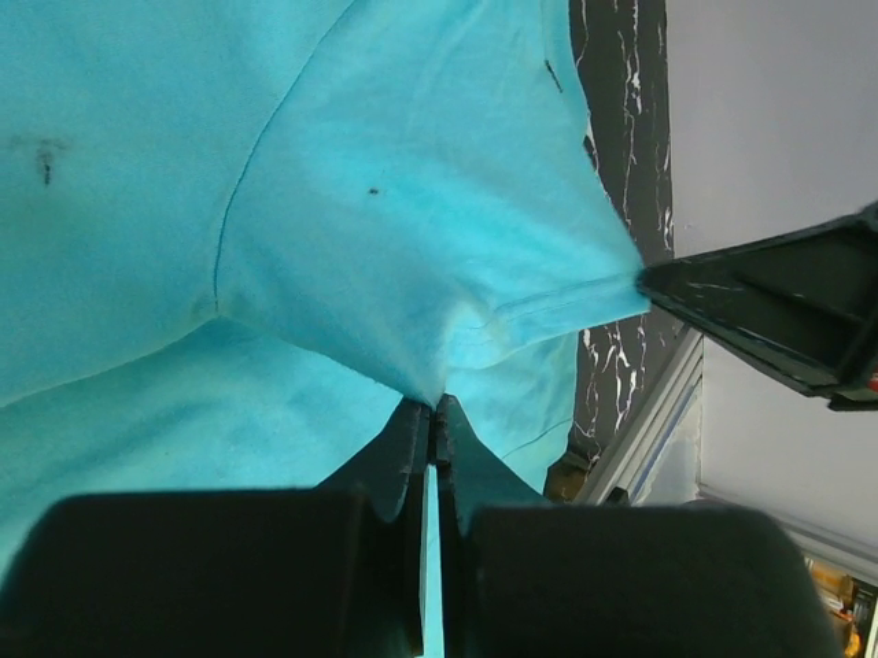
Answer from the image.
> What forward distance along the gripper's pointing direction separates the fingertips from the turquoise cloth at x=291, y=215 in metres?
0.045
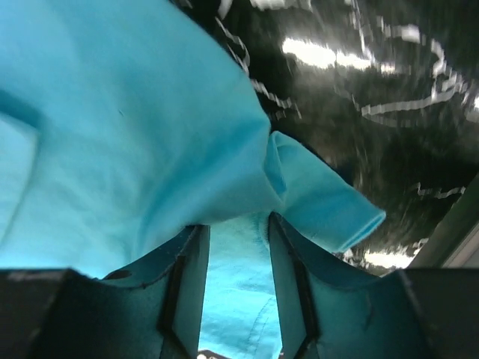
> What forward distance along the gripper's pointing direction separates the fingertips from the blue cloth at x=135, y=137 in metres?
0.015
